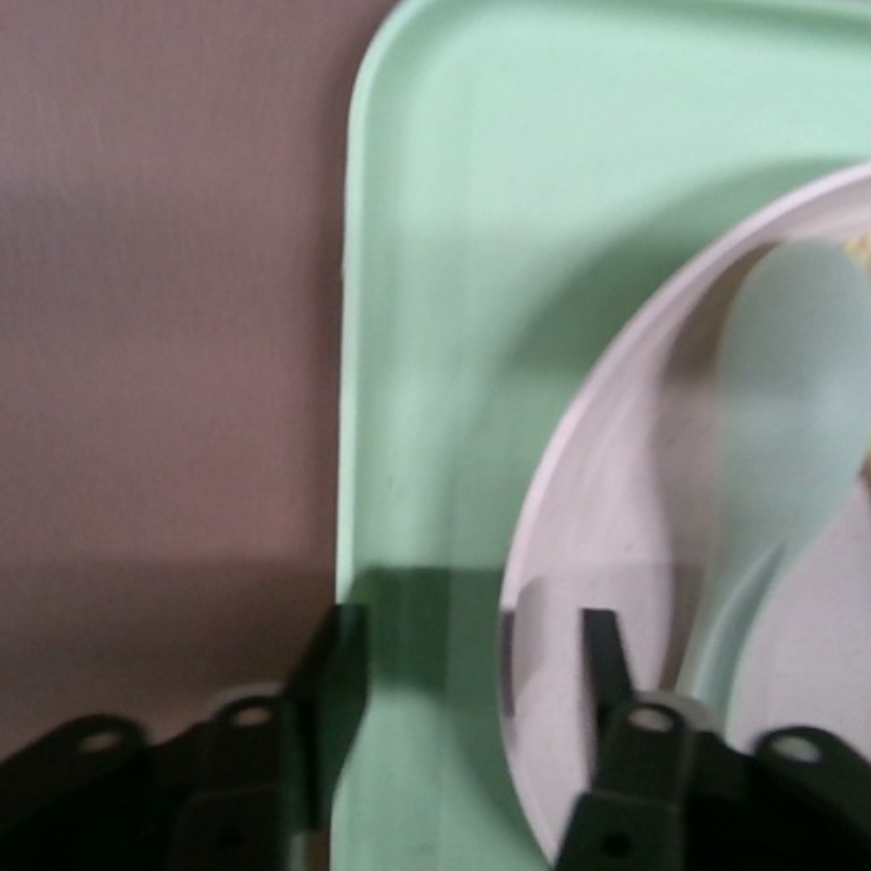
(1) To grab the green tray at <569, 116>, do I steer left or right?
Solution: Right for the green tray at <569, 116>.
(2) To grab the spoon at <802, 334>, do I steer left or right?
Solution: Right for the spoon at <802, 334>.
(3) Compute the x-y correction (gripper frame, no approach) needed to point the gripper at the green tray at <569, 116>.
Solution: Move 2.0 centimeters to the right and 11.4 centimeters up.
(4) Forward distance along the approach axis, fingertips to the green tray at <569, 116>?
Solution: That'd be 0.7 centimeters.
